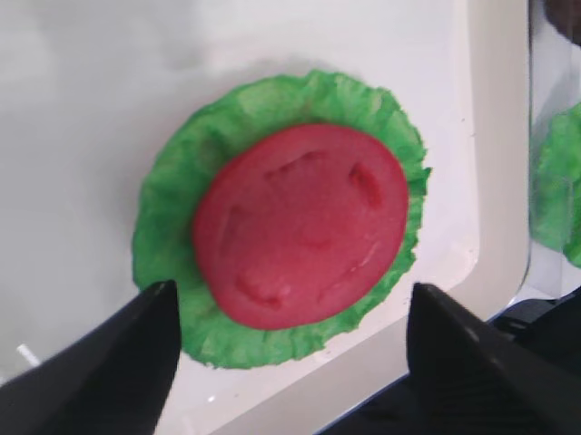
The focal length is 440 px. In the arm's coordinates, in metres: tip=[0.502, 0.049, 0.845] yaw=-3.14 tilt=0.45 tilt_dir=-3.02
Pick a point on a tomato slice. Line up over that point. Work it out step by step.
Tomato slice: at (300, 222)
Spot straight below the gripper: (253, 255)
Gap right in the image ≈ 0.017 m
Gap up in the image ≈ 0.009 m
Image right, in the arm's axes = (cos(yaw), sin(yaw)) = (cos(-3.14), sin(-3.14)) = (-1.000, -0.002)
Image up, in the arm's axes = (-sin(yaw), cos(yaw)) = (0.002, -1.000)
Move = gap right * image right + gap up * image up = 0.017 * (-1.000, -0.002) + 0.009 * (0.002, -1.000) = (-0.017, -0.009) m
Target = tip + move = (0.502, 0.049) + (-0.017, -0.009) = (0.485, 0.040) m
Length of the move = sqrt((-0.017)^2 + (-0.009)^2) = 0.019 m
Already lined up (within 0.02 m)? 0.019 < 0.02, so yes
